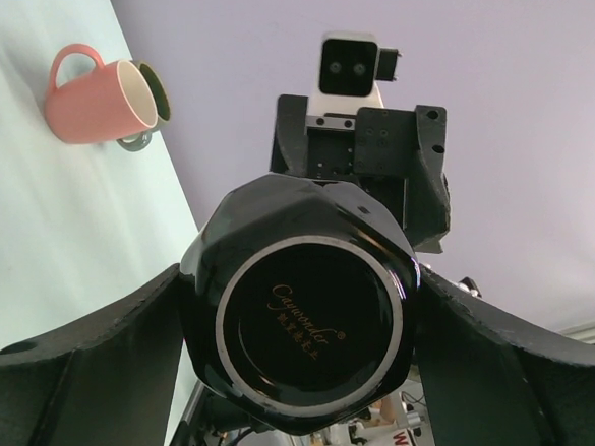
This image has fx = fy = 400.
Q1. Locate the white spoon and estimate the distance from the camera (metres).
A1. This photo doesn't show any white spoon.

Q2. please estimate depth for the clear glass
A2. This photo doesn't show any clear glass.

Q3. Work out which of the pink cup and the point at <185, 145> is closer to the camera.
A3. The pink cup.

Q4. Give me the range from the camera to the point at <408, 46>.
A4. Around 0.767 m.

